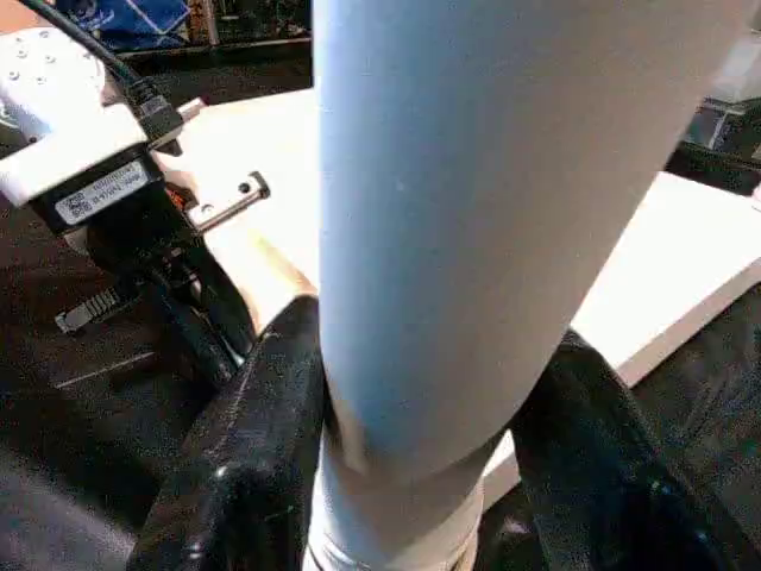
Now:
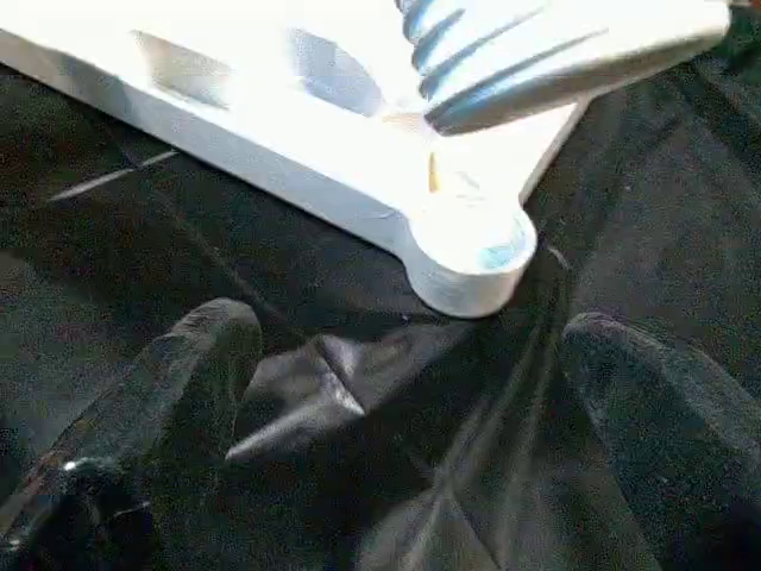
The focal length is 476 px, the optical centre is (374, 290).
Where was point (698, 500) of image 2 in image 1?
on the gripper
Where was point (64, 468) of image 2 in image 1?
on the gripper
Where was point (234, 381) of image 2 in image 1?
on the gripper
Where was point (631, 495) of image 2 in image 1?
on the gripper
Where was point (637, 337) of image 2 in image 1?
on the gripper
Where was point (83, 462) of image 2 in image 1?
on the gripper
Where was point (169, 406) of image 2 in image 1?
on the gripper
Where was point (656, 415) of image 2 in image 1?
on the gripper
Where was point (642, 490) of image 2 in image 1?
on the gripper
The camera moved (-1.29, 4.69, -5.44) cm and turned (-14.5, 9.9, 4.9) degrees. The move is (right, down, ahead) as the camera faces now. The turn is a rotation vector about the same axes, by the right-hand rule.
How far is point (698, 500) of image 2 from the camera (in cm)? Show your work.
Match in image 1: it moves with the camera, so can't triangulate
Depth: about 6.4 cm
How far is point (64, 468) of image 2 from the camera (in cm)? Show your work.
Match in image 1: it moves with the camera, so can't triangulate
Depth: about 5.6 cm
